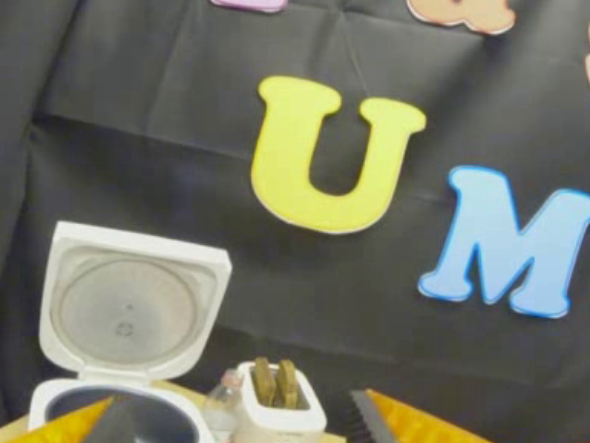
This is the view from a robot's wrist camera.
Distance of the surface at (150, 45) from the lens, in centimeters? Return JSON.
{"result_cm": 105.1}
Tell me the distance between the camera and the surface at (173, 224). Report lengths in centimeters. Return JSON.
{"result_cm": 103.5}
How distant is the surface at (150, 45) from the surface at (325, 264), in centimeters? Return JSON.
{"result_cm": 70.1}
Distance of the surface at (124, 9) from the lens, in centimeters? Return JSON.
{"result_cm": 106.1}
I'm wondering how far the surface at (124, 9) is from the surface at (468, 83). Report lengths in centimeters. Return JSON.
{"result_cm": 84.8}
